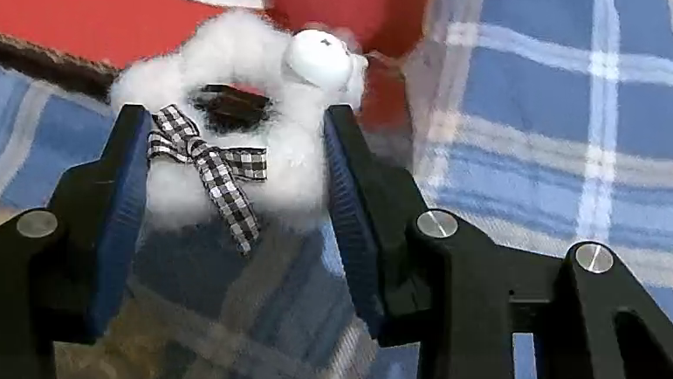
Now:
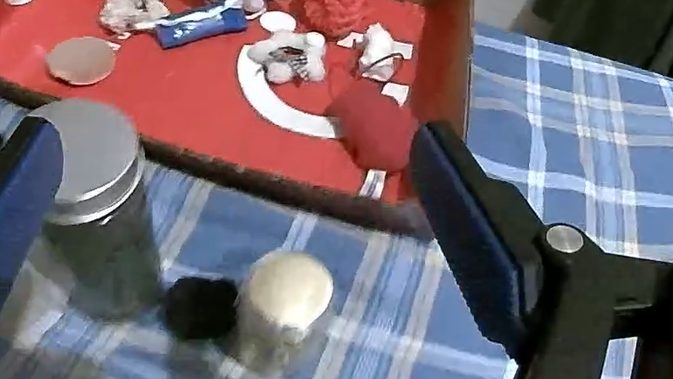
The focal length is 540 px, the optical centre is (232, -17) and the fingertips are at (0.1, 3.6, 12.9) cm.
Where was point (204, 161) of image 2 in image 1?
[23, 49]
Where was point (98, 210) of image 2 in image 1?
out of view
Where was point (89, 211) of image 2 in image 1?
out of view
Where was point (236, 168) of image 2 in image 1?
[54, 55]
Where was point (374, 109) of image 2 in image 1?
out of view
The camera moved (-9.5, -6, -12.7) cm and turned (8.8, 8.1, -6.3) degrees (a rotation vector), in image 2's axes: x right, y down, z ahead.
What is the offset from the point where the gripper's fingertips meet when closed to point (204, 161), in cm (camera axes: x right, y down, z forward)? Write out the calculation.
Same point in image 1: (23, 49)
Lens distortion: small
Without the rotation = (23, 49) rotated by (-8.8, -8.1, 6.3) degrees = (-90, 113)
Shift in x = -90 - 204 = -294 px
Pixels from centre = -90 - 232 = -322 px
Depth = (focal length * move right - pixels from centre * move ahead) / shift = (540 * (-9.5) - (-322) * (-12.7)) / (-294) = (-5130 - 4089.4) / (-294) = -9219.4 / (-294) = 31.4 cm
Right of the camera: about -1.7 cm
Down from the camera: about 10.8 cm
Offset = (right, down, depth) - fingertips = (-1.7, 10.8, 31.4) - (0.1, 3.6, 12.9) = (-1.8, 7.2, 18.5) cm
Between the fingers? no
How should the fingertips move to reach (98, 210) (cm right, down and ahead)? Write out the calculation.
Same point in image 1: out of view, so can't triangulate
Estimated depth: about 18.7 cm
Right of the camera: about -5.1 cm
Down from the camera: about 8.6 cm
Offset = (right, down, depth) - fingertips = (-5.1, 8.6, 18.7) - (0.1, 3.6, 12.9) = (-5.2, 5.0, 5.8) cm
Between the fingers? no
